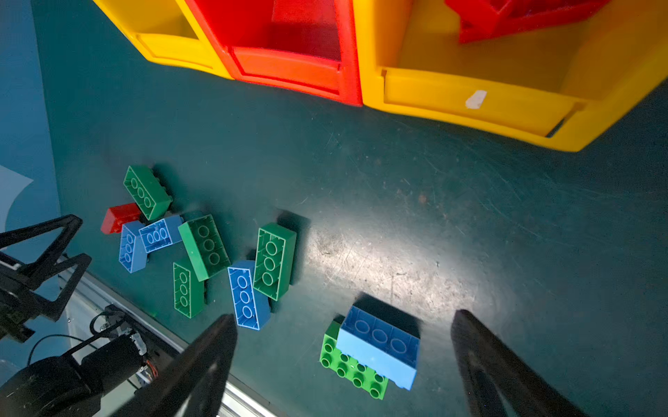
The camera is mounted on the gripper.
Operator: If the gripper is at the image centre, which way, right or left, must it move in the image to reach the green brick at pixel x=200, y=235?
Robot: Left.
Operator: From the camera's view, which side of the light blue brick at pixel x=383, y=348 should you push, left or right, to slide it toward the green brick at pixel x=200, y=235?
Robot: Right.
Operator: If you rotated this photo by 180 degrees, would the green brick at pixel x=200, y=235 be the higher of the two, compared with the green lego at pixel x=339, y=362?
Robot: No.
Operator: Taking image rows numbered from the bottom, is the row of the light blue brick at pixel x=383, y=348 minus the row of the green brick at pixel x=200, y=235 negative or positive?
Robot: Negative.
